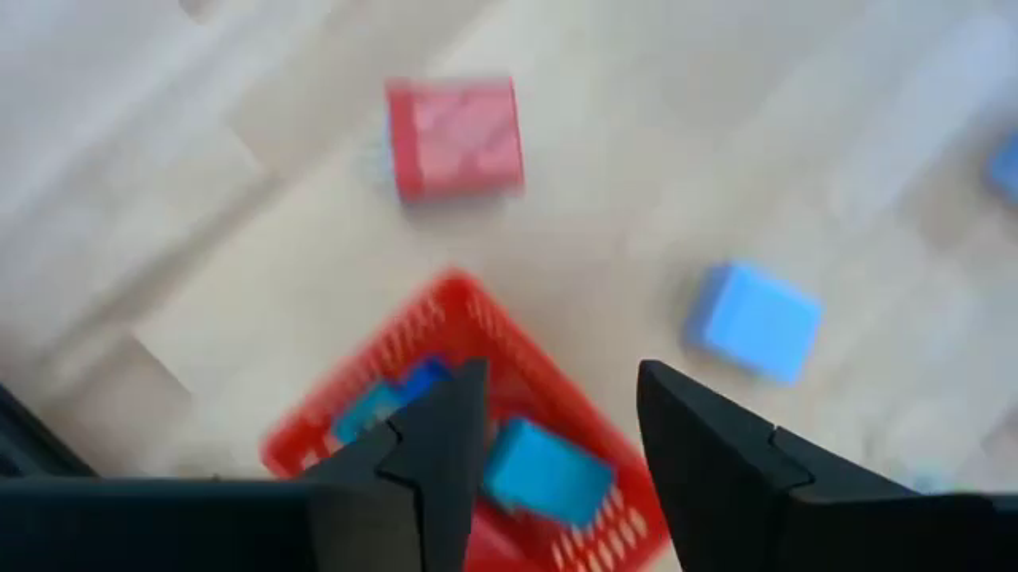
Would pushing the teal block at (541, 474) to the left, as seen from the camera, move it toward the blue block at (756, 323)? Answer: no
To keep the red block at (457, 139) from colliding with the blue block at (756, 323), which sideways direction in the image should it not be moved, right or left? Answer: right
